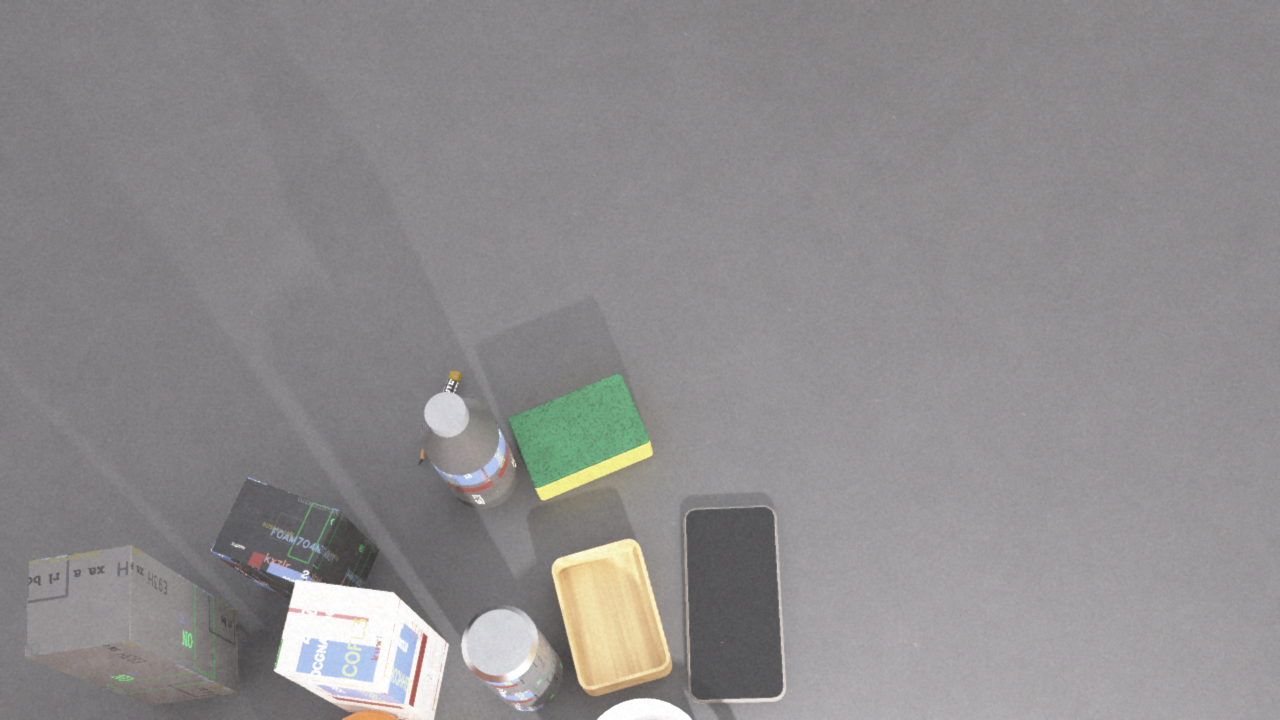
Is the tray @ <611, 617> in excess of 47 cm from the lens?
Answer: Yes.
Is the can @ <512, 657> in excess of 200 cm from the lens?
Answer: No.
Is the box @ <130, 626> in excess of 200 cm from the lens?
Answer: No.
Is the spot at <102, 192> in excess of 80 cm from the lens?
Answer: Yes.
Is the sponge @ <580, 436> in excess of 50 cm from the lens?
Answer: Yes.
